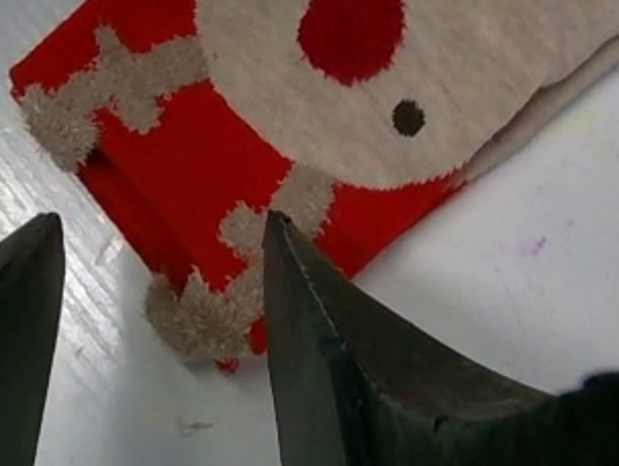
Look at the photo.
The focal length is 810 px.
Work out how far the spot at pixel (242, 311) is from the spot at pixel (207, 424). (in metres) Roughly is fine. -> 0.03 m
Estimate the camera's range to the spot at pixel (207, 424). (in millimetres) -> 168 mm
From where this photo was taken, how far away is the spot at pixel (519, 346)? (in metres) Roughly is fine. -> 0.17 m
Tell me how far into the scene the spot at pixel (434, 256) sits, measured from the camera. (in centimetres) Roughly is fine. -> 17 cm
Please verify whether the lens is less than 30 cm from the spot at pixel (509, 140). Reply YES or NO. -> YES
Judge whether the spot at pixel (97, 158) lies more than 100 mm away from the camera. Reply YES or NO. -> YES
